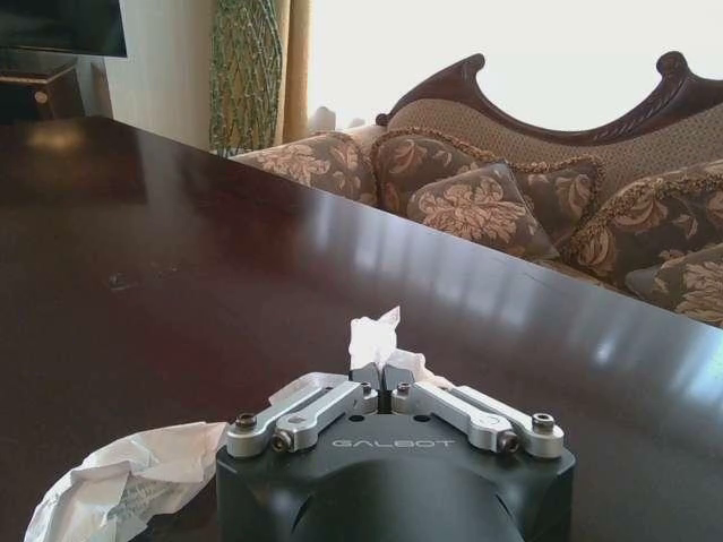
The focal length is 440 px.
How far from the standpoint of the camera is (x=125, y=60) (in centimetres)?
216.7

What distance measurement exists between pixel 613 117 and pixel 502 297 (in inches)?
53.17

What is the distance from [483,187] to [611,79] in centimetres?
57.4

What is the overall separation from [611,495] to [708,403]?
10.5 centimetres

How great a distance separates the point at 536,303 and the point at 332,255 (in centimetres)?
15.6

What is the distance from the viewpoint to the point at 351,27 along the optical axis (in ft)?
7.475

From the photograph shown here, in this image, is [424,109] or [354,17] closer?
[424,109]

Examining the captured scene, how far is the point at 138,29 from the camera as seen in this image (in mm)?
2171

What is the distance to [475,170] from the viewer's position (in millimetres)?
1329

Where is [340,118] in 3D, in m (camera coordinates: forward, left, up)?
(2.506, 0.121, 0.867)

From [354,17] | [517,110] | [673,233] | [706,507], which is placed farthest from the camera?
[354,17]

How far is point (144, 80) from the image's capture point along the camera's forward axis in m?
2.288

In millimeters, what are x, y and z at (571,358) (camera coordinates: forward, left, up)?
(268, -128, -53)

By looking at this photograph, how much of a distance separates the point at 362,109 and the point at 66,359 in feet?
7.780

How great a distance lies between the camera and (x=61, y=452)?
17.7 centimetres

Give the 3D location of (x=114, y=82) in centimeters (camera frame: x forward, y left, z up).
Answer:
(216.6, 122.2, 93.8)

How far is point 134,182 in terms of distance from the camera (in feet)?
1.407

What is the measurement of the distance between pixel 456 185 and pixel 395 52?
122.0 cm

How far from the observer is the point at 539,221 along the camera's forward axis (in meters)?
1.267

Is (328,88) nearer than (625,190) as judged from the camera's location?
No

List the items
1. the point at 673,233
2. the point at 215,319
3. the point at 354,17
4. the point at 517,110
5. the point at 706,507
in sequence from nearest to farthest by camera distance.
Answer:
1. the point at 706,507
2. the point at 215,319
3. the point at 673,233
4. the point at 517,110
5. the point at 354,17

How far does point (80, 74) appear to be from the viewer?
6.783 ft
